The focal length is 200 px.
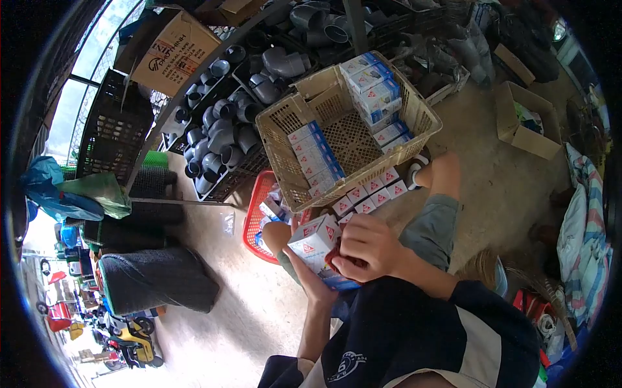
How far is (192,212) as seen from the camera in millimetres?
1377

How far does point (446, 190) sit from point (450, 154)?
12.5 cm

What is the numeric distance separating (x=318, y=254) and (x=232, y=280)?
4.142 ft

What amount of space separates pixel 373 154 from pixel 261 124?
0.43 metres

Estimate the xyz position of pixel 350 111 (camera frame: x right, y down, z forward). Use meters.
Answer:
(0.151, -0.367, 0.774)

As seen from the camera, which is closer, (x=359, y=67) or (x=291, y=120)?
(x=359, y=67)

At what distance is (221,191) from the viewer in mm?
1079

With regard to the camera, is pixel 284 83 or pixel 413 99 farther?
pixel 284 83

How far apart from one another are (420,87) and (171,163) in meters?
2.08

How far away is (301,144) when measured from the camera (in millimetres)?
747

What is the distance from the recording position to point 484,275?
0.72 m

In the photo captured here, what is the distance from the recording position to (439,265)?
0.45 m

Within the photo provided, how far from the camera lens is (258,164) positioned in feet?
3.31

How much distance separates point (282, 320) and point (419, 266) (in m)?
1.14

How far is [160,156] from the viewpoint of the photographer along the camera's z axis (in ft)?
4.83

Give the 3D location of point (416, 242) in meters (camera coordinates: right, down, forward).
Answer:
(0.287, 0.126, 0.501)

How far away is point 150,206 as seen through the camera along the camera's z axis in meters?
1.17

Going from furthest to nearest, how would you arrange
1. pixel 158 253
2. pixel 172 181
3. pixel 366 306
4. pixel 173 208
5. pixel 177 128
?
1. pixel 172 181
2. pixel 173 208
3. pixel 158 253
4. pixel 177 128
5. pixel 366 306

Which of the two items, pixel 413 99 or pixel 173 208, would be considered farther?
pixel 173 208

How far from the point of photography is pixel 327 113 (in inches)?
29.58

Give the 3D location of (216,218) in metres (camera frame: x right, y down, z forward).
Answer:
(-0.729, 0.152, 1.347)

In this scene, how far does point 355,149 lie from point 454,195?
0.42 m

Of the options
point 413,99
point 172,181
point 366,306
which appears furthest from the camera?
point 172,181
